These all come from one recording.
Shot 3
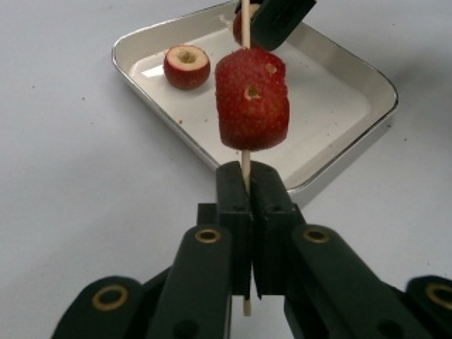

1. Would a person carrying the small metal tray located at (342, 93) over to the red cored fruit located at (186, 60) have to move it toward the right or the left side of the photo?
left
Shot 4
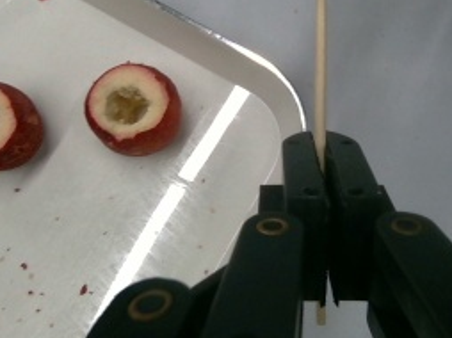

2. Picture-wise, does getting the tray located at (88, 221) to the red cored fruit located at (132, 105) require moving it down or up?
up
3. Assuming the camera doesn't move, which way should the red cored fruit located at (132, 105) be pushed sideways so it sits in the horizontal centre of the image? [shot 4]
right
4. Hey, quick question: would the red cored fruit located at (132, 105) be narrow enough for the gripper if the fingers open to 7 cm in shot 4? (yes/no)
yes
